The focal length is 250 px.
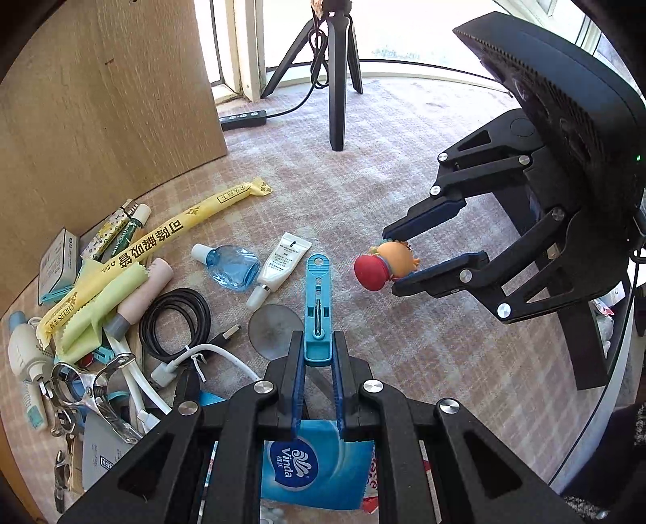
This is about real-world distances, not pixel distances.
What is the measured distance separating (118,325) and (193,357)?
6.1 centimetres

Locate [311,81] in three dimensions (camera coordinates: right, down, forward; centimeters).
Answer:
(-0.8, -21.9, 22.0)

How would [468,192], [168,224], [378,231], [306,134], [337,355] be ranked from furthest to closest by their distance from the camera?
[306,134]
[378,231]
[168,224]
[468,192]
[337,355]

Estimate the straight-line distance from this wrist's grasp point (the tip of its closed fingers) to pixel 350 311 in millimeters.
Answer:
50

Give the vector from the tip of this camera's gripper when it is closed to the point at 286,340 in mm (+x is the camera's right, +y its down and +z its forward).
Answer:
(-21, 10, 31)

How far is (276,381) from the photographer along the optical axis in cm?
8.3

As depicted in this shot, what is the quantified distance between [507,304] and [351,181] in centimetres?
17.8

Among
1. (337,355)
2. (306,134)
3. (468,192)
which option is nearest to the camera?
(337,355)

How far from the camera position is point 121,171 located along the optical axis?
171mm

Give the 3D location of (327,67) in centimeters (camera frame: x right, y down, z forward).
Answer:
(1.0, -23.2, 20.8)

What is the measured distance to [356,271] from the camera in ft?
0.488

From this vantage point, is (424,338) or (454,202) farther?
(424,338)

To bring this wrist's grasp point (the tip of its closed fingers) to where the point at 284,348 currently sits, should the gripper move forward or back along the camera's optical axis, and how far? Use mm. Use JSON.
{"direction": "forward", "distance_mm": 29}

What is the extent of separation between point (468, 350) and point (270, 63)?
18.12 inches

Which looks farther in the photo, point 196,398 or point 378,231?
point 378,231

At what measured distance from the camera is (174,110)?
0.163m

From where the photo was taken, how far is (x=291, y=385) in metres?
0.079

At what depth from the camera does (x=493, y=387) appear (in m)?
0.154

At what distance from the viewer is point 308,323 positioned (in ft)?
0.360

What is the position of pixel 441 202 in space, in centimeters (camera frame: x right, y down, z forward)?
(7.3, -4.2, 13.1)

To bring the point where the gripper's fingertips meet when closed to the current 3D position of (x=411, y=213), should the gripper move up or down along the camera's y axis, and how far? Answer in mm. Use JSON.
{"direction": "up", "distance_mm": 73}

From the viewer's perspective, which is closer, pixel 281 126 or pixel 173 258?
pixel 173 258

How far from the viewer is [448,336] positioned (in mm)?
171

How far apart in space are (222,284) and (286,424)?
0.124m

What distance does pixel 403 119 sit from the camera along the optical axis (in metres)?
0.286

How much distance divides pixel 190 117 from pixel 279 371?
0.759 feet
